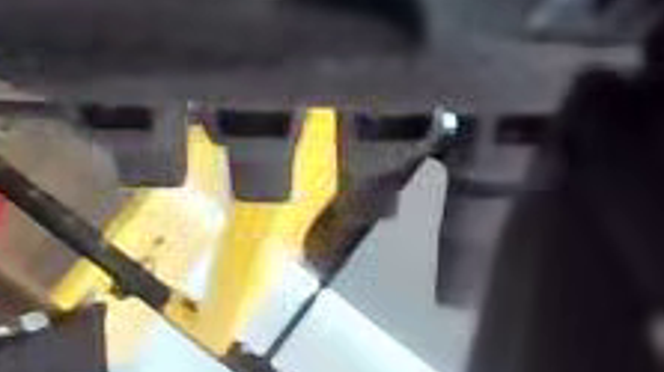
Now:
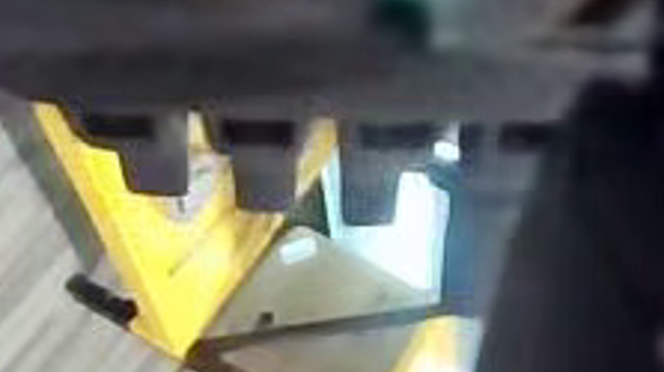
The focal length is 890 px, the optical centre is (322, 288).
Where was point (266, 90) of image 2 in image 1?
on the gripper
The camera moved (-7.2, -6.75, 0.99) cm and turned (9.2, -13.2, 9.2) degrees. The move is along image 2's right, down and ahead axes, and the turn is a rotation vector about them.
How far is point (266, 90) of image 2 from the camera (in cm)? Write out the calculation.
Same point in image 1: it moves with the camera, so can't triangulate
Estimated depth ≈ 7.0 cm
